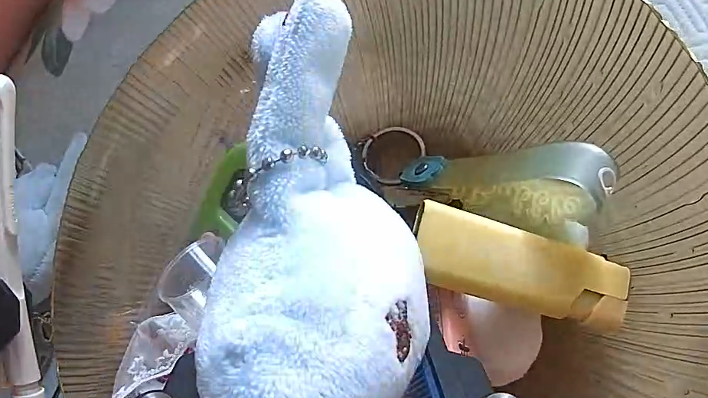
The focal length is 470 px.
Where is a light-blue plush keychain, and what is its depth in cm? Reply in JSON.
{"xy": [313, 307], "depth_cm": 7.7}
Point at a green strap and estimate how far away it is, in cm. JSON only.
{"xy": [520, 181], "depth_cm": 13.8}
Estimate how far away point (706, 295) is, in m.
0.099
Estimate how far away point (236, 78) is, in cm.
22.3
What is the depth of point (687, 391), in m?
0.093
